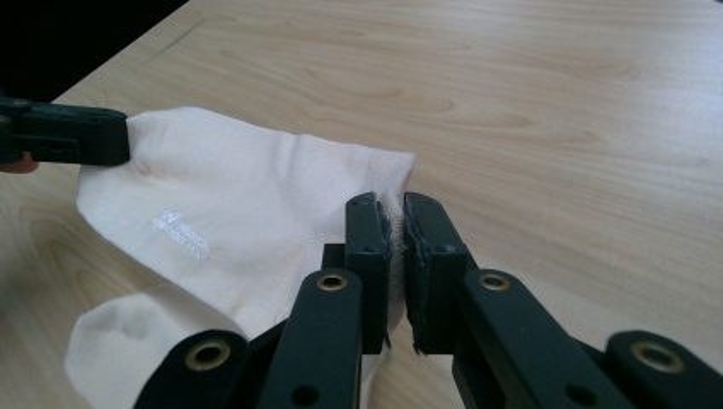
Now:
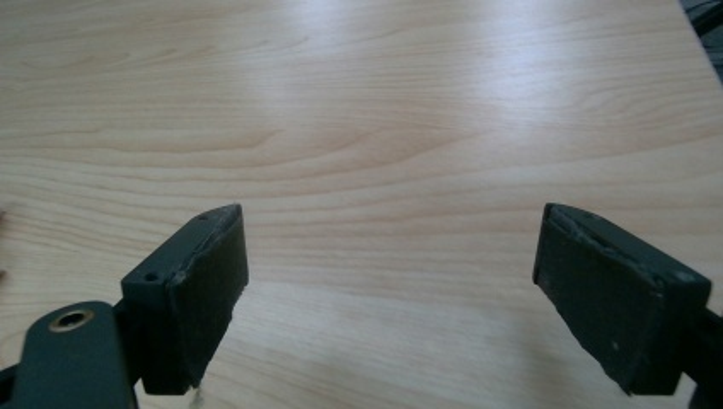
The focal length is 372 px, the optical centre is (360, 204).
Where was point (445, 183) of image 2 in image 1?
out of view
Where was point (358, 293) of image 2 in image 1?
out of view
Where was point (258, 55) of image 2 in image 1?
[698, 187]
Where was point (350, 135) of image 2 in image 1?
out of view
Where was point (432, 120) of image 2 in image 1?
out of view
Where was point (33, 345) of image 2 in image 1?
on the gripper
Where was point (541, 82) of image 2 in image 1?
out of view
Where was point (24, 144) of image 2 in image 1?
hidden
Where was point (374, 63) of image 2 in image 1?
out of view
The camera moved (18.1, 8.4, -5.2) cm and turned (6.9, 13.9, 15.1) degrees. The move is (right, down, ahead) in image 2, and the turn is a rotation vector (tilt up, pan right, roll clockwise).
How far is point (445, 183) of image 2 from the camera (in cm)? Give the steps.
In image 1: out of view, so can't triangulate
Estimated depth: about 15.4 cm
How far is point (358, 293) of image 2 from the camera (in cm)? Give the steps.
In image 1: out of view, so can't triangulate
Estimated depth: about 13.1 cm
